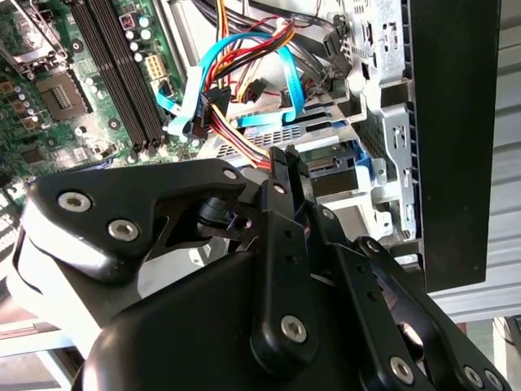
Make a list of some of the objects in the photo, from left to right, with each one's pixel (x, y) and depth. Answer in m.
- green motherboard: [68, 114]; 0.315 m
- black RAM slot: [83, 18]; 0.270 m
- black RAM slot: [131, 76]; 0.292 m
- blue flat cable: [187, 111]; 0.155 m

